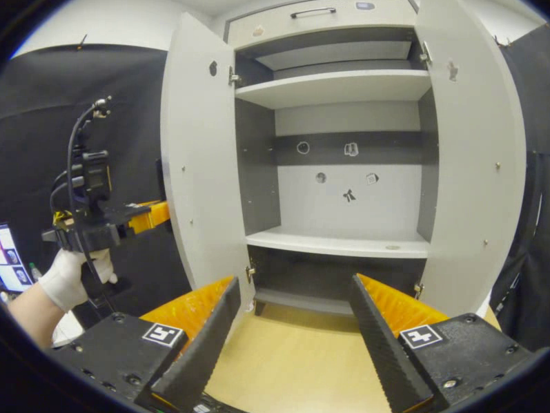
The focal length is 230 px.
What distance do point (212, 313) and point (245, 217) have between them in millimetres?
463

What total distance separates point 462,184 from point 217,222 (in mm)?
439

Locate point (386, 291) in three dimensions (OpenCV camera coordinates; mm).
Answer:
(65, 59, 113)

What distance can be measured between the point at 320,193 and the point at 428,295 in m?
0.47

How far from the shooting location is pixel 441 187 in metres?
0.32

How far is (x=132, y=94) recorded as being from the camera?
0.84 meters

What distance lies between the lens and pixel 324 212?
70.2 cm

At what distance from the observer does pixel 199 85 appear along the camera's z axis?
331mm

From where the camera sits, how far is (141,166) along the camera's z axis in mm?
923

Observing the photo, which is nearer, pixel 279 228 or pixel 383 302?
pixel 383 302

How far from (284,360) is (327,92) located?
78.4 centimetres

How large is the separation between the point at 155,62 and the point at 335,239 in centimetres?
126.2

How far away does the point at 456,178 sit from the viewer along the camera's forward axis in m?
0.25

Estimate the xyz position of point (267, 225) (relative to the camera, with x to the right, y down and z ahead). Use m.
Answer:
(-0.024, 0.067, 0.689)

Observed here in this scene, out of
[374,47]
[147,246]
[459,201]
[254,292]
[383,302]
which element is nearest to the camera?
[383,302]

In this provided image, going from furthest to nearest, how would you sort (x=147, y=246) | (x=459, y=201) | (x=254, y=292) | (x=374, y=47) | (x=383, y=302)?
(x=147, y=246)
(x=254, y=292)
(x=374, y=47)
(x=459, y=201)
(x=383, y=302)

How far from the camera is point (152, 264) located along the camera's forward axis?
1009 mm

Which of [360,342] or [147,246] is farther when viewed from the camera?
[147,246]

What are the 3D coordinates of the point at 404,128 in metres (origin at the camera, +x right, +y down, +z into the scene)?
(0.361, -0.245, 0.512)

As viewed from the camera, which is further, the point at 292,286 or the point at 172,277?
the point at 172,277

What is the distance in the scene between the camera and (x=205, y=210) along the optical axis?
406 millimetres

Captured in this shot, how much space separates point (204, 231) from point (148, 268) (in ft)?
2.89

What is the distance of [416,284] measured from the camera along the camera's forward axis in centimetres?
41.3
